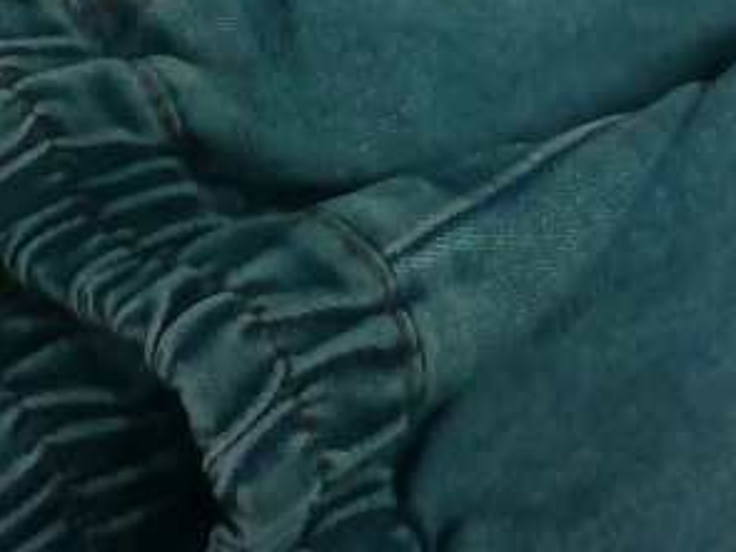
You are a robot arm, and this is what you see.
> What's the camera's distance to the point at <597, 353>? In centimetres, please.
Approximately 28.7cm.
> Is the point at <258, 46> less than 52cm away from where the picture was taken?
Yes.
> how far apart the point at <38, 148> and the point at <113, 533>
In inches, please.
Approximately 2.4in.
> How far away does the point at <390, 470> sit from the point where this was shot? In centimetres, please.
Approximately 25.4cm.
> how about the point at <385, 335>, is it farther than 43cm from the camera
No.
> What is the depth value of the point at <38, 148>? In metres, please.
Approximately 0.240m.
